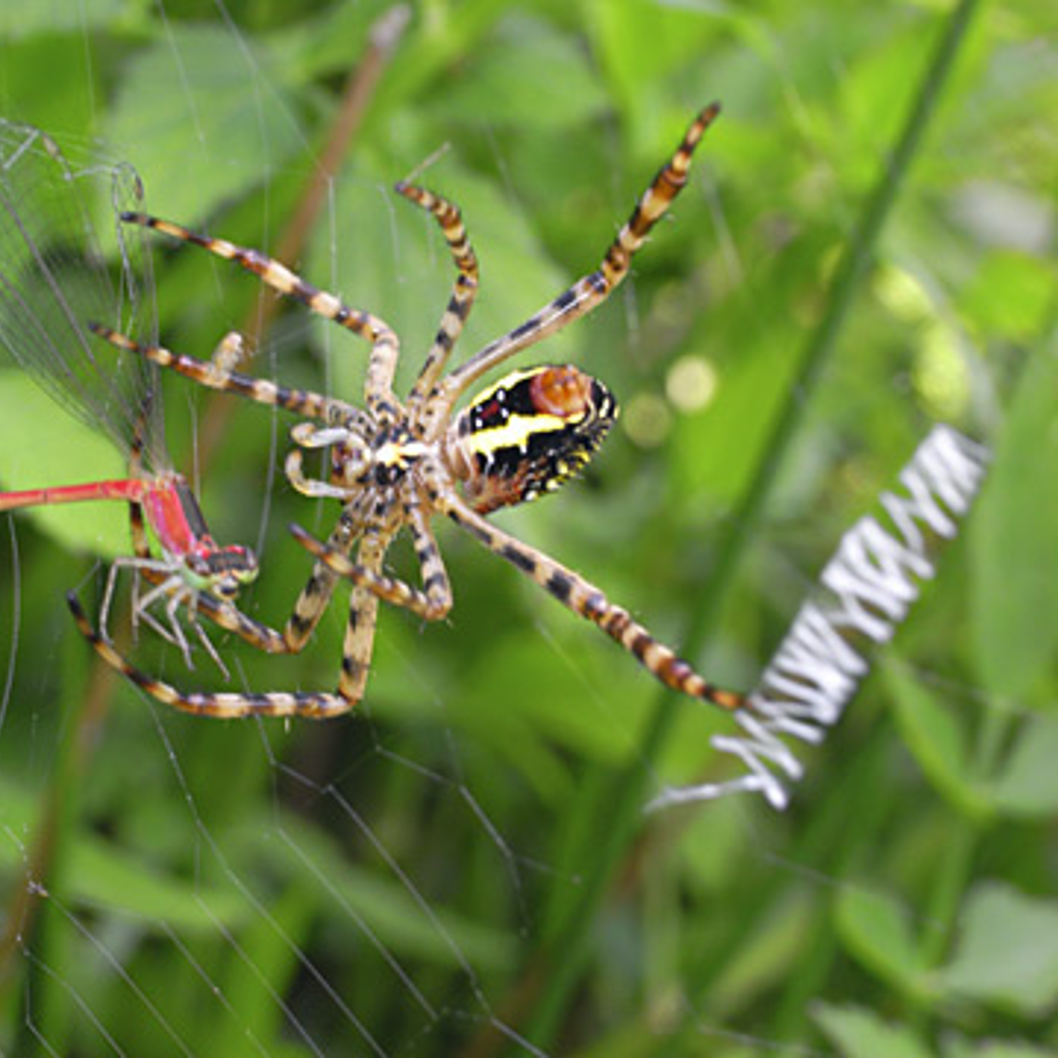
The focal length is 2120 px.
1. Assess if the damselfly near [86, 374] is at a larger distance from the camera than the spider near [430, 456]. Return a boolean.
false
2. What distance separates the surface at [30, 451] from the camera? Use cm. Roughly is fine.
roughly 12 centimetres
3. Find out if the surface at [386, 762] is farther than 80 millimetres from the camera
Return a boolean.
true
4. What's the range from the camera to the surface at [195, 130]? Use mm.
roughly 134 millimetres
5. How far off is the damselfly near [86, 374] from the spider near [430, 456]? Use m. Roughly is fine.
roughly 0.03 metres
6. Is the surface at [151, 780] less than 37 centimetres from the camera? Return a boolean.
true
